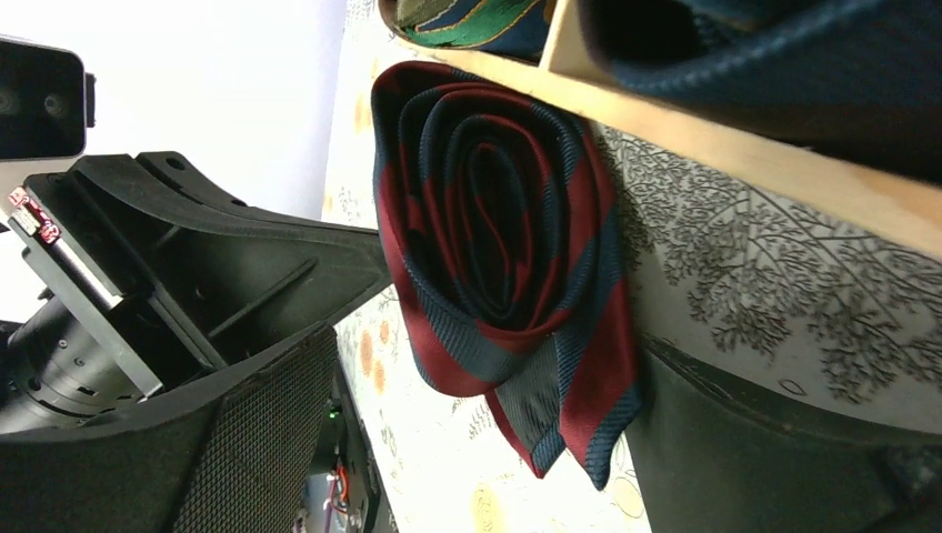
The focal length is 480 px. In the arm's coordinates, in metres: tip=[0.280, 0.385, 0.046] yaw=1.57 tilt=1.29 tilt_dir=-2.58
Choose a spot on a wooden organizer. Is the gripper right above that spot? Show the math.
Wooden organizer: at (874, 199)
Spot straight below the gripper: (473, 331)
Error right in the image: about 0.108 m
Error up in the image: about 0.018 m
Image right, in the arm's axes = (cos(yaw), sin(yaw)) = (cos(1.57), sin(1.57)) = (0.001, 1.000)
Image up, in the arm's axes = (-sin(yaw), cos(yaw)) = (-1.000, 0.001)
Move = error right * image right + error up * image up = 0.108 * (0.001, 1.000) + 0.018 * (-1.000, 0.001) = (-0.018, 0.108) m
Target = tip + move = (0.280, 0.385) + (-0.018, 0.108) = (0.262, 0.493) m
Length of the move = sqrt((-0.018)^2 + 0.108^2) = 0.109 m
Lined up (within 0.02 m)? 0.109 >= 0.02, so no
